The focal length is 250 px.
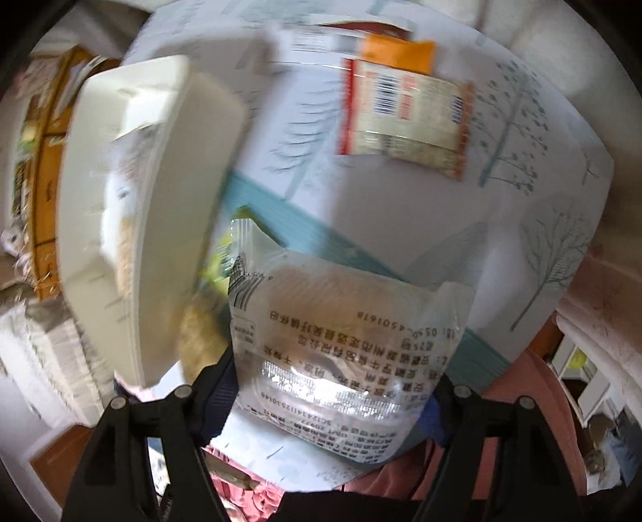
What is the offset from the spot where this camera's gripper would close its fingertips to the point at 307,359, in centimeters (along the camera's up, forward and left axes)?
(0.8, -4.8, 0.6)

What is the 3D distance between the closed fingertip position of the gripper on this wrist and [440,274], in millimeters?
100

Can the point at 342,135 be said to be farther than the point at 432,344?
Yes

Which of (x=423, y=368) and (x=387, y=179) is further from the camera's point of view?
(x=387, y=179)

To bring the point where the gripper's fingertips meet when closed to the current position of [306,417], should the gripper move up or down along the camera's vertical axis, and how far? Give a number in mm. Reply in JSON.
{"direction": "down", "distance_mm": 21}

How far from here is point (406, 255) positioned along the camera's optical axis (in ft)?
0.553

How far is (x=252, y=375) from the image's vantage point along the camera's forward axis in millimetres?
92

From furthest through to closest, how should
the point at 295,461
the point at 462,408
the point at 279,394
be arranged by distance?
the point at 295,461
the point at 279,394
the point at 462,408

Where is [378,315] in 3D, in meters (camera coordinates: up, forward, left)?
(-0.012, 0.076, -0.018)

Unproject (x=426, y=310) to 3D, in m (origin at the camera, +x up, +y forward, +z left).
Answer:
(-0.011, 0.075, -0.034)

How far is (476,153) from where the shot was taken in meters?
0.132

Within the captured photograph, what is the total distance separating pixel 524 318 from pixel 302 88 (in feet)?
0.847

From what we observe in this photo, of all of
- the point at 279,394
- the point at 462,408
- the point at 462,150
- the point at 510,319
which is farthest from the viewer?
the point at 510,319

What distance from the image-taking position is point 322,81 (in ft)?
0.477

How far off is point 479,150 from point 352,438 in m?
0.190

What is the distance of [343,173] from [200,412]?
0.539 ft

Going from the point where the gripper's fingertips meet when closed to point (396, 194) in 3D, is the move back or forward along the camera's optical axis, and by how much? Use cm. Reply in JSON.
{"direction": "forward", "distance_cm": 2.9}

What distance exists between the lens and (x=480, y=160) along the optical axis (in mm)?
133

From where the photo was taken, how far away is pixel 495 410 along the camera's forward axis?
2.39 inches

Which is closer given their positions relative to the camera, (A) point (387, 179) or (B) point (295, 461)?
(A) point (387, 179)

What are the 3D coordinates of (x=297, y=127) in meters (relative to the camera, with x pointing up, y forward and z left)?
(0.113, 0.162, 0.019)

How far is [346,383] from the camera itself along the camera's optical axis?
0.078 metres

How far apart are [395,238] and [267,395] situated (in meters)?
0.131

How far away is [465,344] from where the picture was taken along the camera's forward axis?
17.2 centimetres

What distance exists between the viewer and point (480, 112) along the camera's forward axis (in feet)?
0.395

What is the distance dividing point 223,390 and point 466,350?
184mm

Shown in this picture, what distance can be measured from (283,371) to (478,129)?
19.2 centimetres
